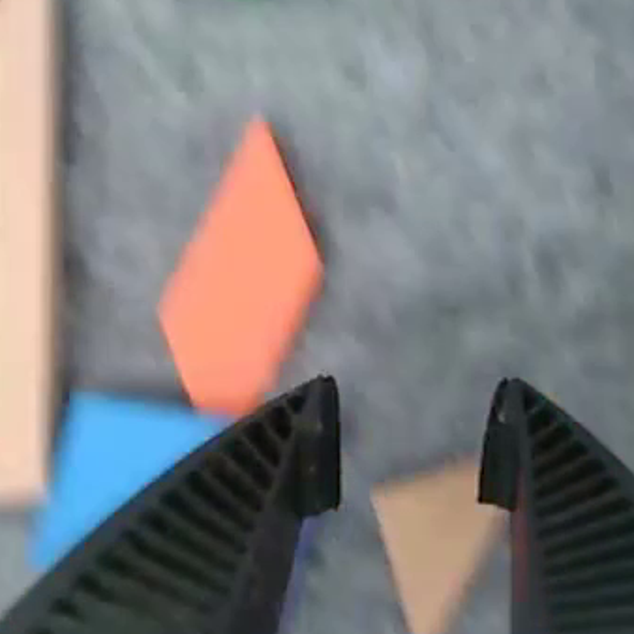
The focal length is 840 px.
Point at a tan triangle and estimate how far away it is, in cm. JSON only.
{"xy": [430, 550], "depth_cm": 17.0}
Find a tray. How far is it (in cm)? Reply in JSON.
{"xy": [17, 197], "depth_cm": 17.3}
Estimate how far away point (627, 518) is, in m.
0.098
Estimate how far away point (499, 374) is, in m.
0.184
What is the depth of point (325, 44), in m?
0.193
